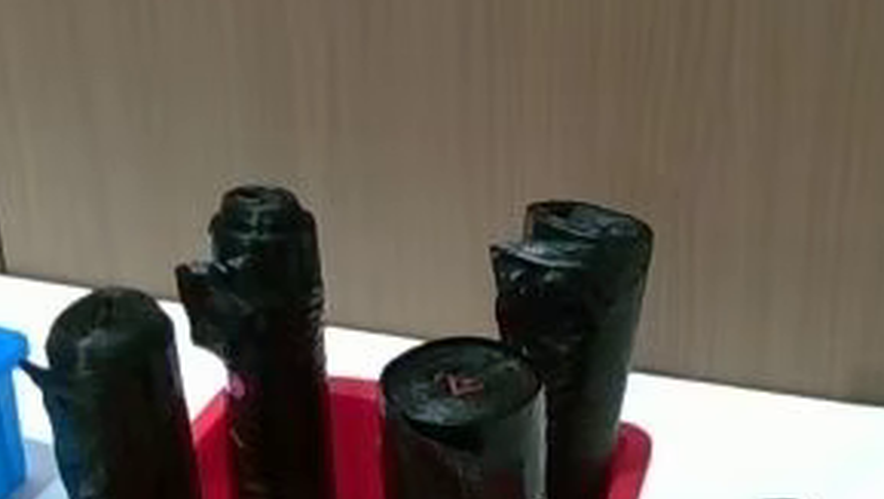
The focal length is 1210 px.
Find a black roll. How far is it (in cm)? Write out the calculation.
Location: (111, 390)
Edge pixels: (67, 491), (194, 469)
Size in the image = √((194 − 67)² + (491 − 469)²) = 129 px
Real size ≈ 3.8 cm
Distance from the camera = focal length × real size / size in the image = 1210 × 3.8 / 129 = 35.6 cm
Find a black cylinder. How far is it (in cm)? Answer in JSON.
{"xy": [460, 396], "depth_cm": 32.2}
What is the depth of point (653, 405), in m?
0.62
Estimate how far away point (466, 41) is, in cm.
61.3
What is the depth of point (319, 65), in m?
0.64
